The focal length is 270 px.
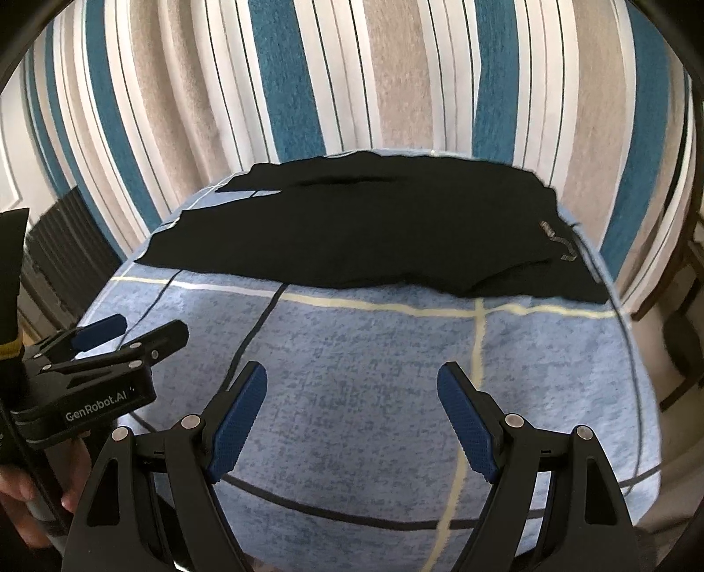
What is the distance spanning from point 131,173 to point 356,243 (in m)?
0.868

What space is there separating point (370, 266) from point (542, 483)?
0.206 meters

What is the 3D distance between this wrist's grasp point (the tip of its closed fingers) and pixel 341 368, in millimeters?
45

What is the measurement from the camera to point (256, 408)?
94 millimetres

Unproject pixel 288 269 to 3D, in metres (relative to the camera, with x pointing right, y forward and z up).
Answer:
(-0.055, 0.240, 0.024)

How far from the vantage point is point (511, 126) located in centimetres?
41.3

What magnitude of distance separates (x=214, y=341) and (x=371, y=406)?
13.8 centimetres

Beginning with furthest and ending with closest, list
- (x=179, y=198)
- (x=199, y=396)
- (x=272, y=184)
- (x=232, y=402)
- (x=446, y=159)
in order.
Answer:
(x=179, y=198), (x=272, y=184), (x=446, y=159), (x=199, y=396), (x=232, y=402)

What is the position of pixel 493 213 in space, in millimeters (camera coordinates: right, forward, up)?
(161, 264, 92)

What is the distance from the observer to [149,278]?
295 millimetres

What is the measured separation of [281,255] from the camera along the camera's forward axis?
9.87 inches

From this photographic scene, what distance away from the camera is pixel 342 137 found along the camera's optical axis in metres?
0.546

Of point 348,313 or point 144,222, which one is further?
point 144,222

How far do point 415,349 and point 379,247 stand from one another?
0.335ft

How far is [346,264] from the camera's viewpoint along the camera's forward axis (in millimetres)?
227

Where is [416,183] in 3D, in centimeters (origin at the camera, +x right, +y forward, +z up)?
(8.8, 33.4, 15.0)

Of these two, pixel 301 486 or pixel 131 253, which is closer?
pixel 301 486

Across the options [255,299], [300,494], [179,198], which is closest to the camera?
[300,494]

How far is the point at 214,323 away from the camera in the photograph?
0.718 feet

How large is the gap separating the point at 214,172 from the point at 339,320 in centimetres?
65.6

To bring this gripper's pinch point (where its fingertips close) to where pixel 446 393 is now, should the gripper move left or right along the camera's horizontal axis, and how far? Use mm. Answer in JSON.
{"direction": "right", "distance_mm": 37}

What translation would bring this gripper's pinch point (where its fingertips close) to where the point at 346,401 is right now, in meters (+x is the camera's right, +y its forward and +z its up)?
(-0.003, 0.027, -0.027)

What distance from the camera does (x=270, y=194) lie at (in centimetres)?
39.9

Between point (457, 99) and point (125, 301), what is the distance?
0.713 metres

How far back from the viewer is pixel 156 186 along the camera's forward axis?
0.675 metres

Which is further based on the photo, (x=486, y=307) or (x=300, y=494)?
(x=486, y=307)

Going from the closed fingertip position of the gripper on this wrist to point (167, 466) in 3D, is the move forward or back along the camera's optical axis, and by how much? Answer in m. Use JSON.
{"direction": "back", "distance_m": 0.080}
